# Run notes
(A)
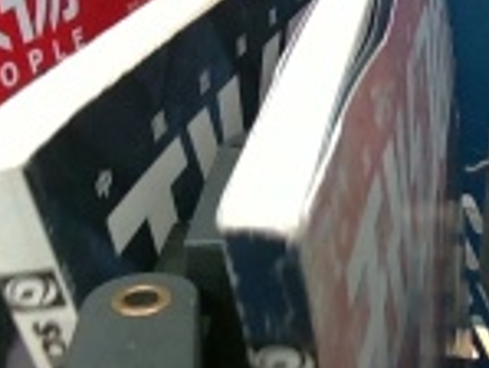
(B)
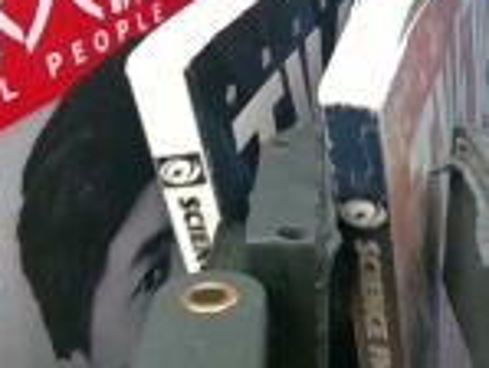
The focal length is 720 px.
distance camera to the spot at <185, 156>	8 cm
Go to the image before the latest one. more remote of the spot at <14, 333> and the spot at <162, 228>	The spot at <14, 333>
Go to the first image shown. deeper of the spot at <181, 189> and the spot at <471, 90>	The spot at <471, 90>
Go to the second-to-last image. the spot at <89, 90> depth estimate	6 cm
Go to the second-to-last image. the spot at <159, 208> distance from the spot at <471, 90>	19 cm
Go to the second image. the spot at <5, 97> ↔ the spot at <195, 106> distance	12 cm
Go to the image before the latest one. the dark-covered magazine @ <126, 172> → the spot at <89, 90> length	1 cm
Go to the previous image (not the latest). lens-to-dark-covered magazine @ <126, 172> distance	7 cm
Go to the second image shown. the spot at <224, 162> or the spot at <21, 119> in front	The spot at <224, 162>
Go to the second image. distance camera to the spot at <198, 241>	8 cm
